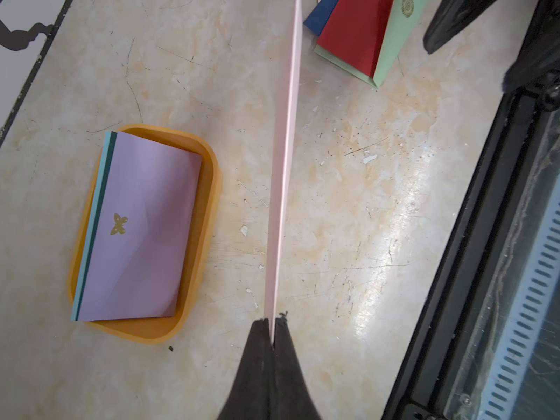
Estimate the distance that separates the point at column 113, row 314 and the orange-yellow plastic box @ column 213, row 188. A rough figure will do.
That's roughly 194mm.

Which has more distance from the camera: the point at column 241, row 366 or the orange-yellow plastic box @ column 213, row 188?
The orange-yellow plastic box @ column 213, row 188 lies farther out.

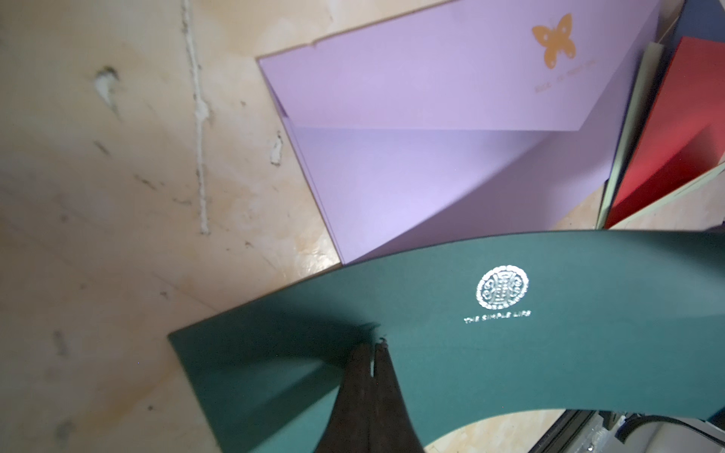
Estimate the distance that separates the lilac envelope @ column 451, row 157 and the dark green envelope @ column 509, row 353. A rough figure will do.
That's roughly 100mm.

Which has more distance from the camera: the lilac envelope @ column 451, row 157 or the dark green envelope @ column 509, row 353?
The dark green envelope lies farther out.

